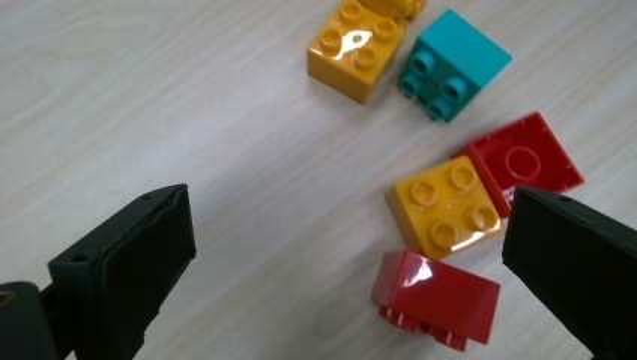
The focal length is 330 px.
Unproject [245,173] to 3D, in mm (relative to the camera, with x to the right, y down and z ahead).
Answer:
(-32, -3, 143)

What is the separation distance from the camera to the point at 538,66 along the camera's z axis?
0.514 ft

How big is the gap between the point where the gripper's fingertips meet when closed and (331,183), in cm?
2.9

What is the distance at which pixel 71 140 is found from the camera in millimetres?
146

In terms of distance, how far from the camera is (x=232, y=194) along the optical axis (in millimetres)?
140

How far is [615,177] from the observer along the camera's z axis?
0.14 m

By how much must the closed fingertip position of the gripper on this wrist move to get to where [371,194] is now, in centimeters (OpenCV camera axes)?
(1.3, -0.1, 2.7)

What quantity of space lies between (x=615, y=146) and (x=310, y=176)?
0.14 m

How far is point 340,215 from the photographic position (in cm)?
13.8

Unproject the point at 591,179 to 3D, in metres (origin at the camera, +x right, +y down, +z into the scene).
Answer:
(0.120, 0.000, 0.142)

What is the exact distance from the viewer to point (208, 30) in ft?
0.53

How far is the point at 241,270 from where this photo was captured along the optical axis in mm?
132

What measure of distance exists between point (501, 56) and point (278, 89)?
0.304ft

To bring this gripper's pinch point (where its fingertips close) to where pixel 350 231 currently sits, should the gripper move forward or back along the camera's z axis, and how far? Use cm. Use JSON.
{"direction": "forward", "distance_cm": 2.3}

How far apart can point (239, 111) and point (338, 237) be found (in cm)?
7.3

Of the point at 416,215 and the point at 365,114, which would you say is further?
the point at 365,114

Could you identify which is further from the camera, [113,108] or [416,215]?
[113,108]

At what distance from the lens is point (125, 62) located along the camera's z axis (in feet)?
0.51

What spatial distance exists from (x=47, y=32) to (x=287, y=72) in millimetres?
122

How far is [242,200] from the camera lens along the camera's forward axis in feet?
0.46

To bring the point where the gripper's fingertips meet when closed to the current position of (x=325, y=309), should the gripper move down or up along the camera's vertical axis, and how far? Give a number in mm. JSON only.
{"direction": "down", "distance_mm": 44}

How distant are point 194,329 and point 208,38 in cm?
13.3

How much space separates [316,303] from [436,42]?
11.1cm

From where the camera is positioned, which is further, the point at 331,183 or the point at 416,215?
the point at 331,183

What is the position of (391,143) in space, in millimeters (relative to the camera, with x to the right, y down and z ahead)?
(33, -17, 146)
